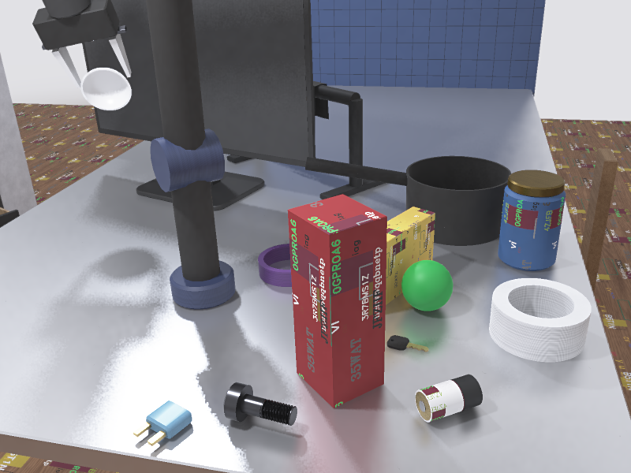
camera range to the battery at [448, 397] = 62.5 cm
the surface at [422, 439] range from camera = 61.3 cm
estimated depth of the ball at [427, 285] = 78.5 cm
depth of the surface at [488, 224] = 98.4 cm
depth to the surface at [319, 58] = 208.6 cm
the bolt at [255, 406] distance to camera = 62.6 cm
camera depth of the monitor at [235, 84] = 111.0 cm
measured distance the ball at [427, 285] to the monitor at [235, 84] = 54.5 cm
